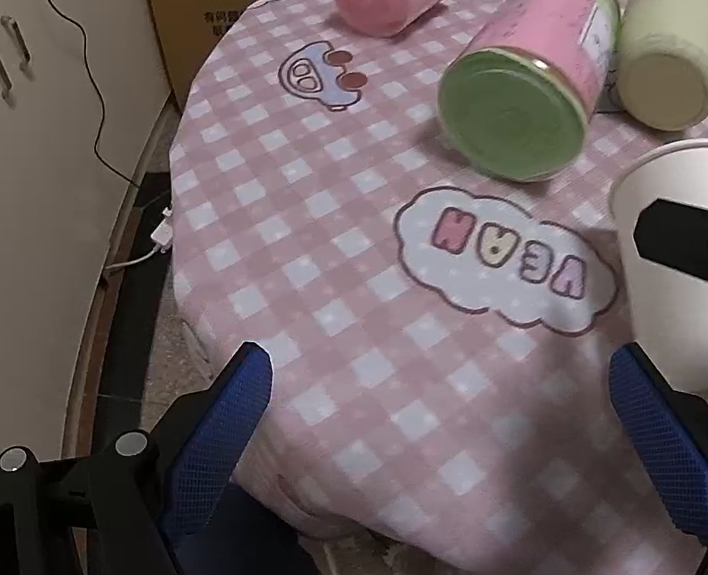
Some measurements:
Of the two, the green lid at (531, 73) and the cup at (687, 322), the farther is the green lid.
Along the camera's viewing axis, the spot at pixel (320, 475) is 15.2 centimetres out.
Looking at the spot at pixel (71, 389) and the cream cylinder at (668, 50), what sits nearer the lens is the cream cylinder at (668, 50).
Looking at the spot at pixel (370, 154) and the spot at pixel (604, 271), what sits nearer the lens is the spot at pixel (604, 271).
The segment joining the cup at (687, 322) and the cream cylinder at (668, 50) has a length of 15.5 centimetres.
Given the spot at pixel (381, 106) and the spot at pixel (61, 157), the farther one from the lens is the spot at pixel (61, 157).
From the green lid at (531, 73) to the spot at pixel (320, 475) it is 16.8 centimetres.
